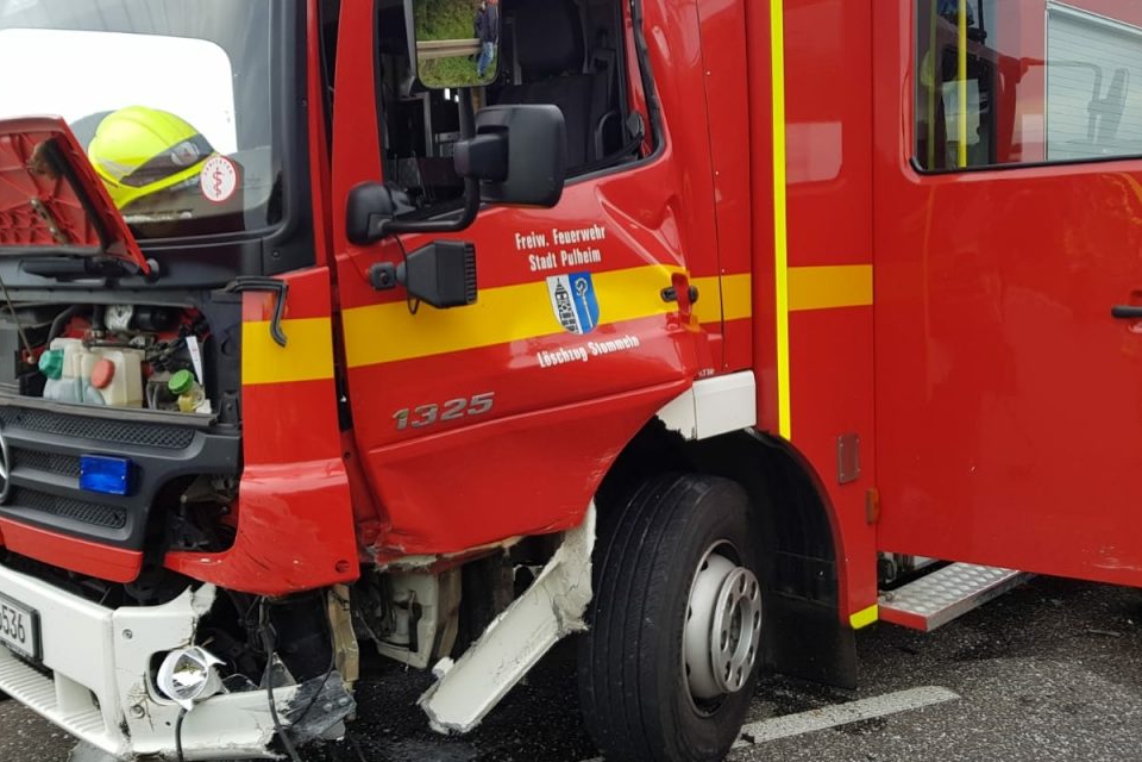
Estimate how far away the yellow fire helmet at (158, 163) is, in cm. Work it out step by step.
Edge pixels: (95, 169), (195, 127)
Physical span ≈ 24.7 cm
Apparent span = √((195 - 95)² + (169 - 127)²) = 108 px
Focal length ≈ 1100 px
Distance from the camera = focal length · physical span / apparent span = 1100 · 24.7 / 108 = 251.6 cm
